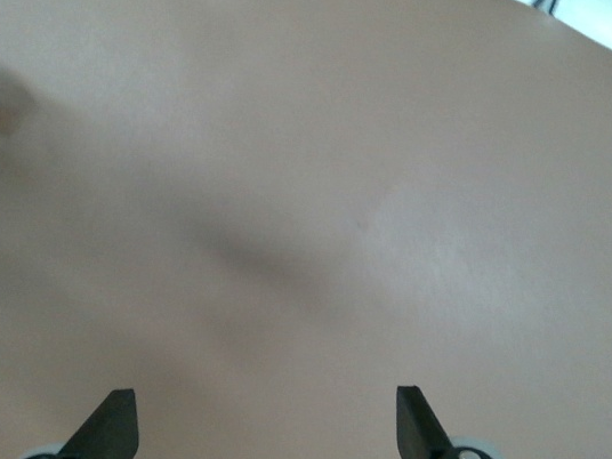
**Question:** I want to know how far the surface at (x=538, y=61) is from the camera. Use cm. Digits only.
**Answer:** 45.6

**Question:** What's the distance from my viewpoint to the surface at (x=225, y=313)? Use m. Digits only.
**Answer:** 0.491

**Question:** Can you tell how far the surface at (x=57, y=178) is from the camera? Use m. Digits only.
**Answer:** 0.521

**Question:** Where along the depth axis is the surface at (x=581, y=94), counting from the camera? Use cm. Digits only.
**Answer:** 45.0

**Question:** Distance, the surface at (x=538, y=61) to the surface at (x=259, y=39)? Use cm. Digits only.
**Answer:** 29.5

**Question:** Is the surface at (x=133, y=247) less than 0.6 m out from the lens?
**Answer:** Yes

